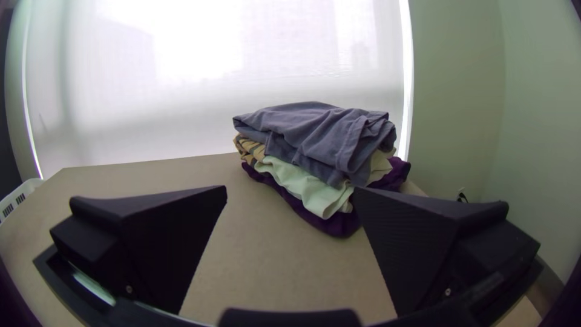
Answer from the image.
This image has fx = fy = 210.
pixel (427, 146) vs pixel (223, 241) depth delta (millimeters):
516
closest to lens, pixel (152, 117) or pixel (311, 264):
pixel (311, 264)
more distant of pixel (129, 224) / pixel (329, 286):
pixel (329, 286)
pixel (390, 169) depth (millimeters):
309
distance between pixel (129, 224) and pixel (223, 241) (millimeters):
244
